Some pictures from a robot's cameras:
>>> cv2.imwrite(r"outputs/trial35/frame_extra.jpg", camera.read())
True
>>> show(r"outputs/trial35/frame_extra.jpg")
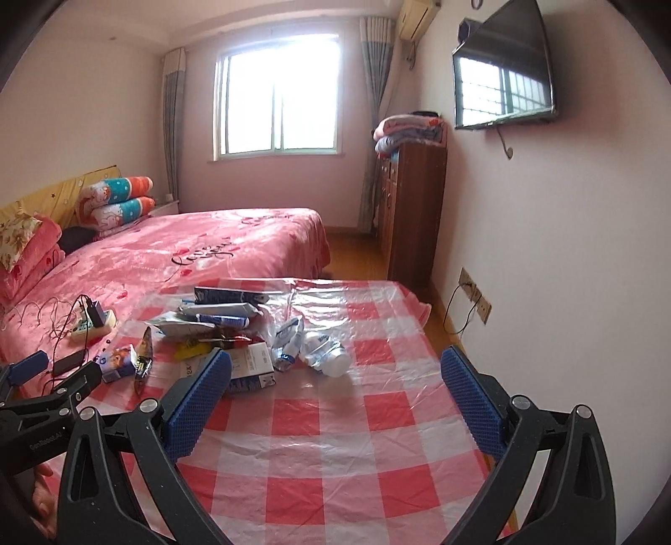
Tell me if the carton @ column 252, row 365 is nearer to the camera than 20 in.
yes

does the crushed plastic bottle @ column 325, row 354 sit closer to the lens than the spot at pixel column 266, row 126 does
yes

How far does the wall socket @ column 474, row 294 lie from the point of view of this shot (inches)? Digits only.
41.0

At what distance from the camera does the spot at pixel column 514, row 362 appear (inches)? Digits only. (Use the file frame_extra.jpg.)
26.8

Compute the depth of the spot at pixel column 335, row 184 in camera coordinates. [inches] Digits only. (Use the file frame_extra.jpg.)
100.7

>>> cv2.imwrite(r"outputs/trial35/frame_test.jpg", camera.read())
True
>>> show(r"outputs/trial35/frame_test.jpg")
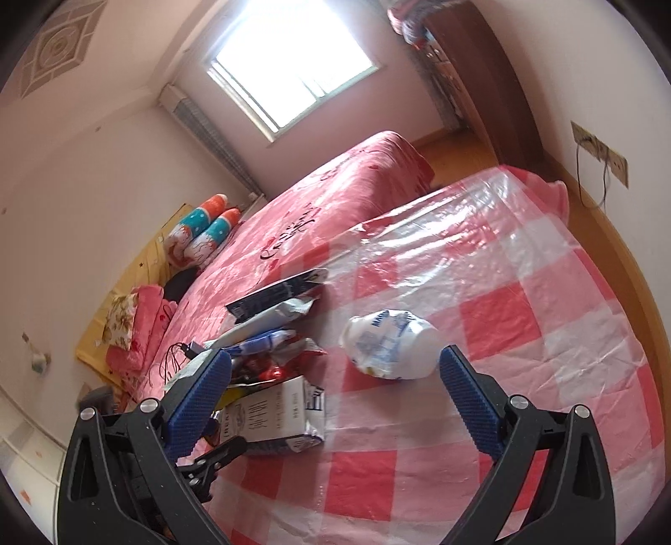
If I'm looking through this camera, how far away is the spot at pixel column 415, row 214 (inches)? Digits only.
12.9

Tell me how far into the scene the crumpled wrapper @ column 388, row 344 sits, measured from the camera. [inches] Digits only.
7.8

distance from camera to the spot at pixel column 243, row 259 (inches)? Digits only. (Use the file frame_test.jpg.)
46.9

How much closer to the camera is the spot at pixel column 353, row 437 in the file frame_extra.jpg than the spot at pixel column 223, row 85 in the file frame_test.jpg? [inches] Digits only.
70.5

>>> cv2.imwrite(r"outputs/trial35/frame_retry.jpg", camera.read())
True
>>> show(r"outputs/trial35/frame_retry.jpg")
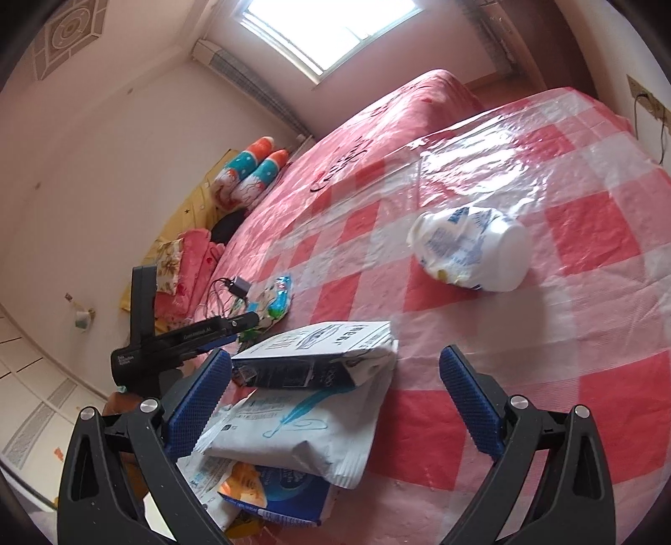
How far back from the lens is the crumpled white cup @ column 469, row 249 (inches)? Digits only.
5.6

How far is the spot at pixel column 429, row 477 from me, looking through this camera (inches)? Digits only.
3.8

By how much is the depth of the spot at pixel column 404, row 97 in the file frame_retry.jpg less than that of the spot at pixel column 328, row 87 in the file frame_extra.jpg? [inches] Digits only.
47.9

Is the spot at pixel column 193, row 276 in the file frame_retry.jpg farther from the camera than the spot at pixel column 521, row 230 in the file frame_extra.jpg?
yes

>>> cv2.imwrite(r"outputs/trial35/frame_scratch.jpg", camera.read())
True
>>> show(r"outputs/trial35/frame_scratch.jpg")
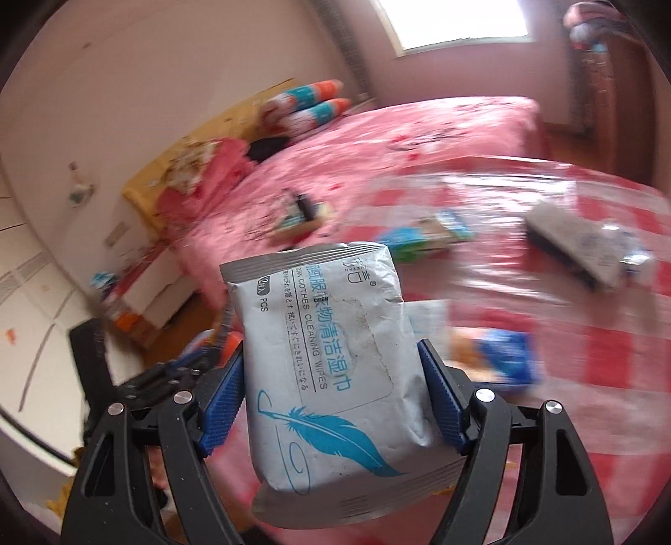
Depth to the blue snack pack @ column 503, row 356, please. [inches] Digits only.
6.4

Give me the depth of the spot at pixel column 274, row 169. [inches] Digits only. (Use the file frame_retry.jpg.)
81.2

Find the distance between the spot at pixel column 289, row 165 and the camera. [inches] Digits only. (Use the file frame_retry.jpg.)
86.7

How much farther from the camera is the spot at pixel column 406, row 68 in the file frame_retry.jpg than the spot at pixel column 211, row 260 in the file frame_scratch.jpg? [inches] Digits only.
33.6

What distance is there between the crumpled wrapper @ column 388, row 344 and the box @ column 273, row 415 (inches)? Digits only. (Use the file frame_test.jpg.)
4.7

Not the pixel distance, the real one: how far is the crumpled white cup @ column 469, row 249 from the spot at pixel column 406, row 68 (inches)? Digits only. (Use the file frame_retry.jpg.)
99.2

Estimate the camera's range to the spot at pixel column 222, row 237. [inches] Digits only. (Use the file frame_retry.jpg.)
74.2

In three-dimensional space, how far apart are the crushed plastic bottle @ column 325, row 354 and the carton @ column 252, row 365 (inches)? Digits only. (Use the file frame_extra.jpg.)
4.0

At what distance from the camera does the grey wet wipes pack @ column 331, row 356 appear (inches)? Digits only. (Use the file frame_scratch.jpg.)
3.8

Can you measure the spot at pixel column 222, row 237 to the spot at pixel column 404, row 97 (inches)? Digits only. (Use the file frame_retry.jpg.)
64.0

